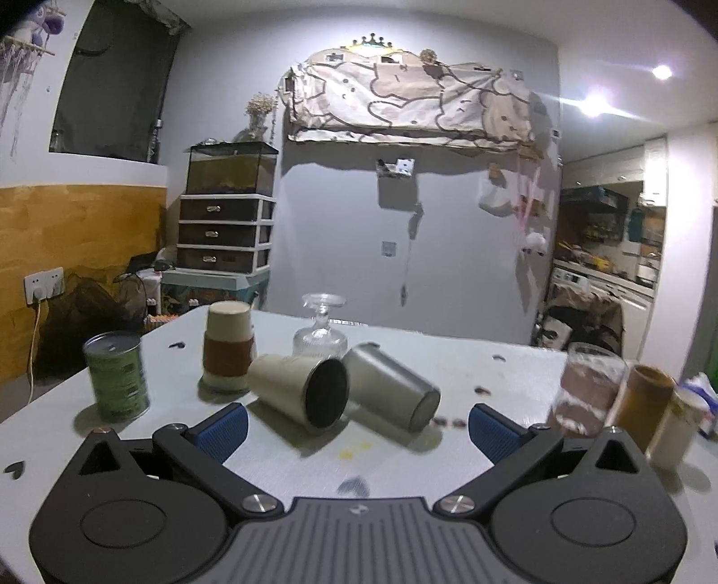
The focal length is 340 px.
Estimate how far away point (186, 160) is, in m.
1.194
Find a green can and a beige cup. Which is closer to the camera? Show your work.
Green can: at (113, 357), depth ≈ 27.9 cm
Beige cup: at (308, 388), depth ≈ 34.8 cm
Comparison: 27.9 < 34.8
Answer: green can
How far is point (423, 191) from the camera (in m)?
1.166
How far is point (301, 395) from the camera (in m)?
0.318
